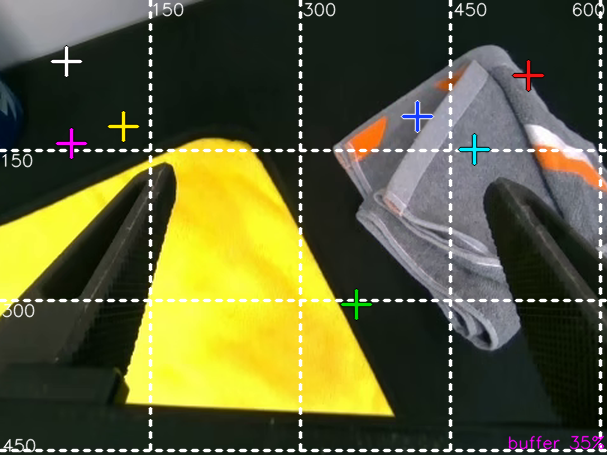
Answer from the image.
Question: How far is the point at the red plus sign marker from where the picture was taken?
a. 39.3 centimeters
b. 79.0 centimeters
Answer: a.

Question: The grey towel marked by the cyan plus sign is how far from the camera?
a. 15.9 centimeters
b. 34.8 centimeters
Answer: b.

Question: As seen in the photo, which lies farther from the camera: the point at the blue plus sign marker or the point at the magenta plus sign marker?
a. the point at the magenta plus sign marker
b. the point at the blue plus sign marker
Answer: b.

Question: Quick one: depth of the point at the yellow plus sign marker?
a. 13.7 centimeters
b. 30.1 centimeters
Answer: b.

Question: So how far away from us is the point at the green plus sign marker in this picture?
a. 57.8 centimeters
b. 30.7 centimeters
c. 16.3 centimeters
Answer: b.

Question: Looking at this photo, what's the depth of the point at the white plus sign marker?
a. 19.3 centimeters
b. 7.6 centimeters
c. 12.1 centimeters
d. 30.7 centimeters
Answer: d.

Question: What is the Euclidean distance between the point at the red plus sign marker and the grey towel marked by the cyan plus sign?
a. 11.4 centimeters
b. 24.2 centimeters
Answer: a.

